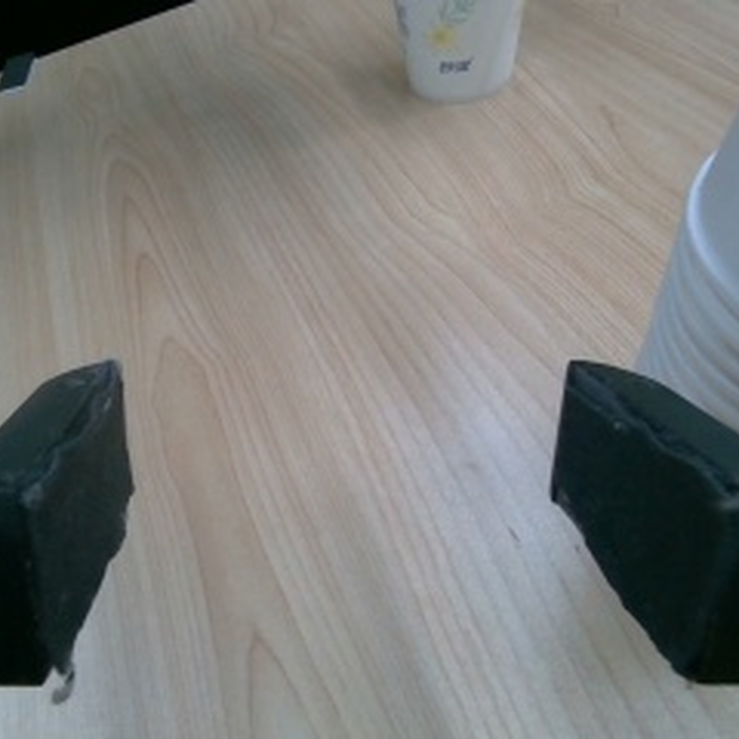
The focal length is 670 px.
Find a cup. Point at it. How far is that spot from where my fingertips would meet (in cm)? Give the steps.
Where the fingertips would meet: at (340, 420), depth ~ 11.2 cm
Cup: at (460, 35), depth ~ 30.9 cm
Forward = object depth - fingertip depth = 30.9 - 11.2 = 19.7 cm
Right of the fingertips ~ 7.2 cm
Down from the fingertips ~ -16.5 cm
Total distance = sqrt(forward**2 + right**2 + down**2) = sqrt(19.7**2 + 7.2**2 + (-16.5)**2) = 26.7 cm
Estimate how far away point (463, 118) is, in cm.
32.6
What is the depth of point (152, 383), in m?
0.260
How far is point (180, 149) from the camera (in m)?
0.362
